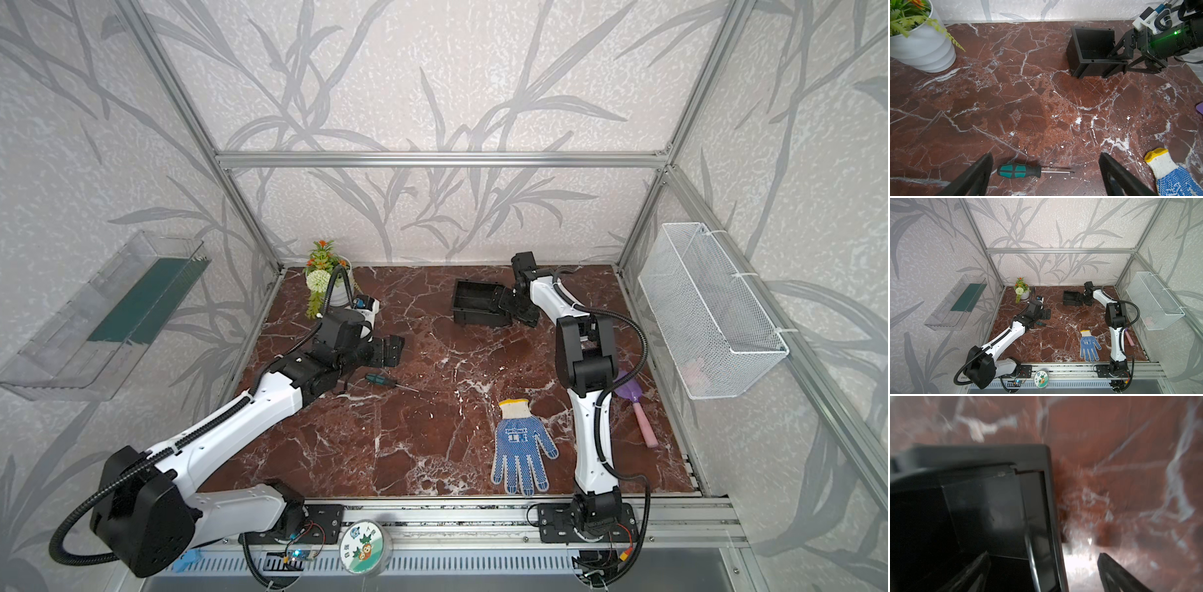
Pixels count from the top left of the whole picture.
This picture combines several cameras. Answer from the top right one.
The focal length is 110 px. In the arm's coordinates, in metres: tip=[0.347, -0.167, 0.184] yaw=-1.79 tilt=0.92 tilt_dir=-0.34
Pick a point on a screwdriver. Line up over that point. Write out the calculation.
Screwdriver: pixel (1022, 170)
Going straight down, the gripper lands at: (1033, 157)
Error right in the picture ≈ -0.023 m
Error up in the picture ≈ -0.021 m
Picture right, in the arm's axes = (cos(yaw), sin(yaw)) = (cos(-1.79), sin(-1.79)) = (-0.217, -0.976)
Picture up, in the arm's axes = (-sin(yaw), cos(yaw)) = (0.976, -0.217)
Move = error right * picture right + error up * picture up = -0.023 * (-0.217, -0.976) + (-0.021) * (0.976, -0.217) = (-0.016, 0.027) m
Goal = tip + move = (0.347, -0.167) + (-0.016, 0.027) = (0.331, -0.140) m
Length of the move = sqrt((-0.016)^2 + 0.027^2) = 0.031 m
Lined up before moving (within 0.02 m)? 0.031 >= 0.02, so no
